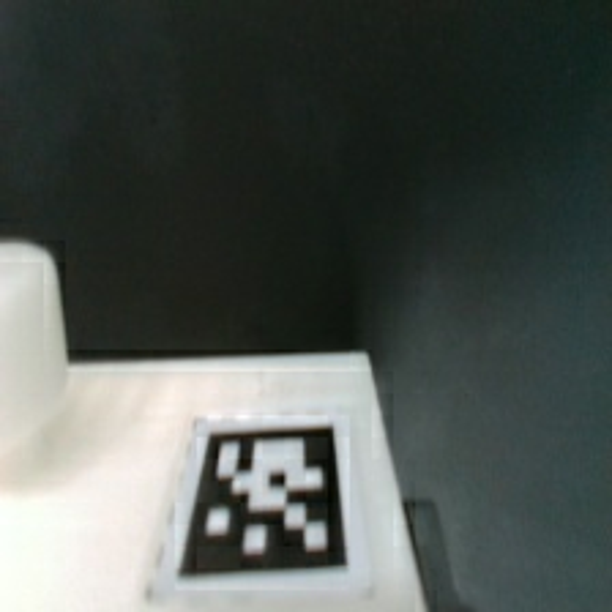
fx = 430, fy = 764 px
the depth at the spot at (x=293, y=321) in cm? Just the number. Answer: 9.8
Give the depth of the spot at (x=334, y=258) relative to the camera. Answer in cm. Just the number. Answer: 9.6
Depth estimate for the spot at (x=572, y=296), please. Answer in cm. Just the number. Answer: 10.4
what depth is the spot at (x=392, y=280) at
Answer in cm. Just the number. Answer: 9.9
How much distance separates the camera from the spot at (x=468, y=154) in cm? Just the number. Answer: 9.5
Quick one: depth of the spot at (x=105, y=121) in cm? Just the number. Answer: 8.7
